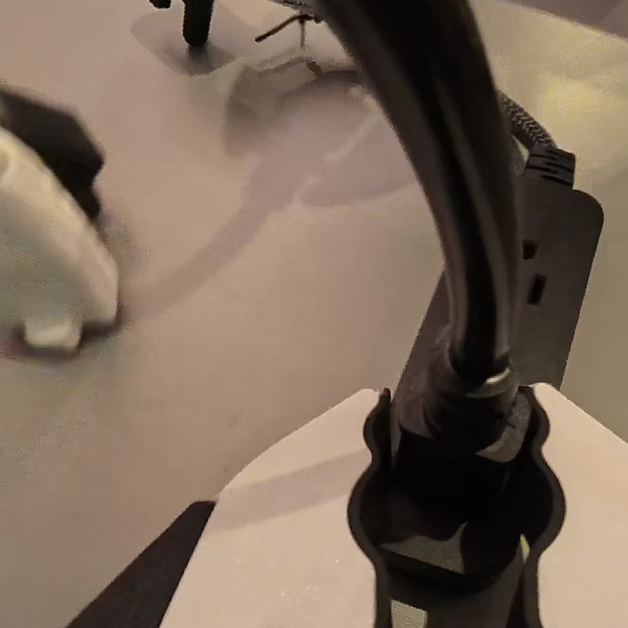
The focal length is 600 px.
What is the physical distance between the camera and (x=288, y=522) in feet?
0.29

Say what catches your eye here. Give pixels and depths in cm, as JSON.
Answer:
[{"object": "black power strip", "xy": [552, 265], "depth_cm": 15.8}, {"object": "black plug", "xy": [465, 437], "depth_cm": 9.9}]

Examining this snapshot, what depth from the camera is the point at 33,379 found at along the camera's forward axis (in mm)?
179

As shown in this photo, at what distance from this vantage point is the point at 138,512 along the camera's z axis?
156 millimetres

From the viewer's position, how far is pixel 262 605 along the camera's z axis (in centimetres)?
7.4

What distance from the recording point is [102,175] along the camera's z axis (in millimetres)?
218

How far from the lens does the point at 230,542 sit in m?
0.09

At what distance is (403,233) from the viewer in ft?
0.66

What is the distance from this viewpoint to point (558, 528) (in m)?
0.08
